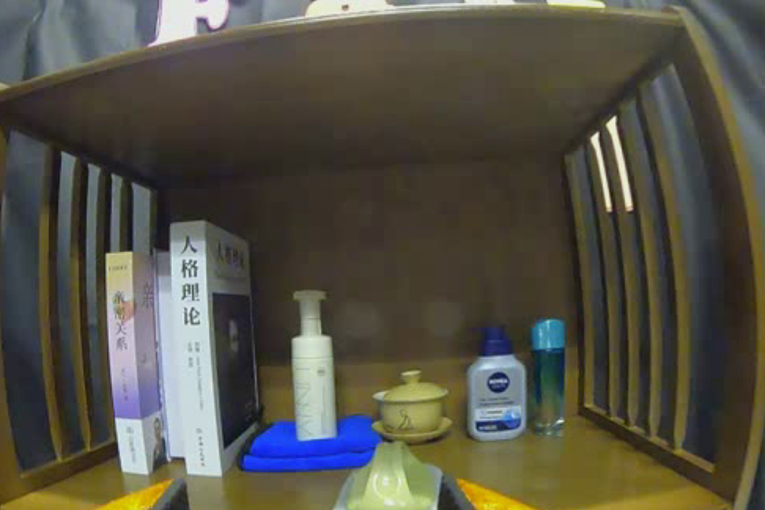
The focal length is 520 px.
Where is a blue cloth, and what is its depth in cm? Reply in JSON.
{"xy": [277, 455], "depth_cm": 46.2}
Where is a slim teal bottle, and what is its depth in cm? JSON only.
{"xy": [550, 332], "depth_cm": 50.3}
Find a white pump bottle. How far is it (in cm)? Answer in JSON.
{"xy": [312, 353], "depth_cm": 53.0}
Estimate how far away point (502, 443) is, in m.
0.498
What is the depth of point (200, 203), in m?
0.677
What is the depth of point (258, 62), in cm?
34.2
